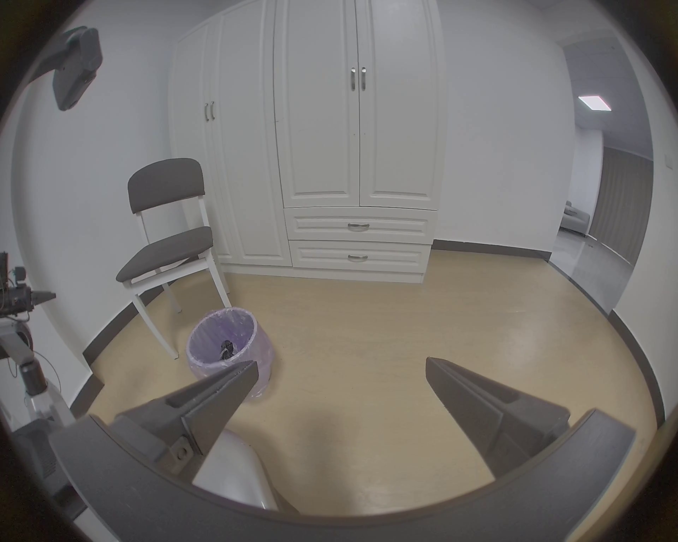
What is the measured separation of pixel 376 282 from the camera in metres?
1.094

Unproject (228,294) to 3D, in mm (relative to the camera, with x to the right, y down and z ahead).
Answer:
(-683, 142, 1017)

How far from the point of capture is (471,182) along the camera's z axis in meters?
1.149

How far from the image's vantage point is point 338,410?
487 millimetres

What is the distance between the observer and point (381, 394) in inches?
20.86

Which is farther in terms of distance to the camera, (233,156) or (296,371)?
(233,156)

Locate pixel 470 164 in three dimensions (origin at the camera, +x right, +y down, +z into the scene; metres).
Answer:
(0.992, -0.809, 1.082)

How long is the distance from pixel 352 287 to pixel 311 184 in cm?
60.5

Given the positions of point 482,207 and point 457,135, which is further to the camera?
point 482,207

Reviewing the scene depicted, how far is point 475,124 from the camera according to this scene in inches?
35.76

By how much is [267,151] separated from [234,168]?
22.7 centimetres

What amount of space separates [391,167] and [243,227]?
0.887m

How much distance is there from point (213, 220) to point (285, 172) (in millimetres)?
601

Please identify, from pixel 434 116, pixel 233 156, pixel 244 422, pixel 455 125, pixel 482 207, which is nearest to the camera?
pixel 244 422

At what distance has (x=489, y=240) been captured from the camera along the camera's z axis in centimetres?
135.2

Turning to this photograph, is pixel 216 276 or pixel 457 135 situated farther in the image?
pixel 457 135

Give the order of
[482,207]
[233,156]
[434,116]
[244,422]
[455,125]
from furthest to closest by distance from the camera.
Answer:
1. [482,207]
2. [455,125]
3. [233,156]
4. [434,116]
5. [244,422]

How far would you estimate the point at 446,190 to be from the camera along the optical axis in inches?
48.17

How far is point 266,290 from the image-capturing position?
1.050 m

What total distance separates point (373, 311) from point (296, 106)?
1.049 meters

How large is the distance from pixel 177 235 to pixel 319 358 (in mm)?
860

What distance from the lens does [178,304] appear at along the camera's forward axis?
33.36 inches

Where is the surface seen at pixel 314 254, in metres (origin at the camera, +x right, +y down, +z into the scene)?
(-0.144, -0.097, 1.056)
